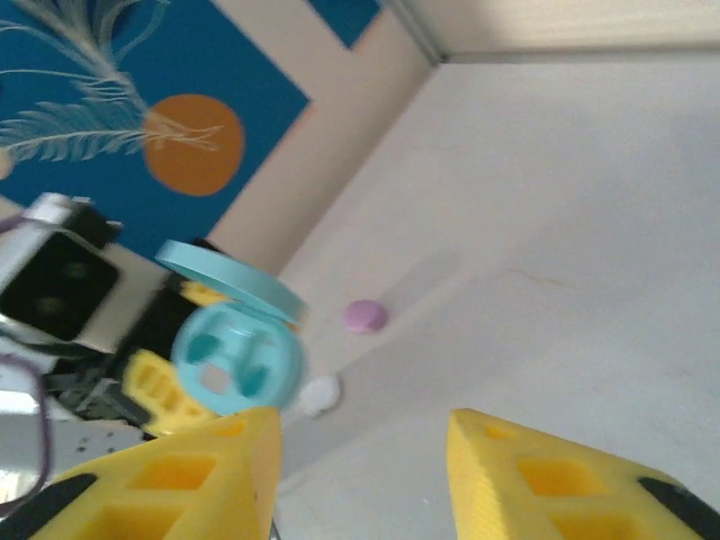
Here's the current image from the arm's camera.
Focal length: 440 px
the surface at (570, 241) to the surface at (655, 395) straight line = 6.8 inches
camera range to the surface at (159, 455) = 2.7 inches
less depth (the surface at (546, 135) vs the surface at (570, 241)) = The surface at (570, 241)
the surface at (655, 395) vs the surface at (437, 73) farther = The surface at (437, 73)
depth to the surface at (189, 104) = 27.2 inches
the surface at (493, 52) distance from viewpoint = 29.4 inches
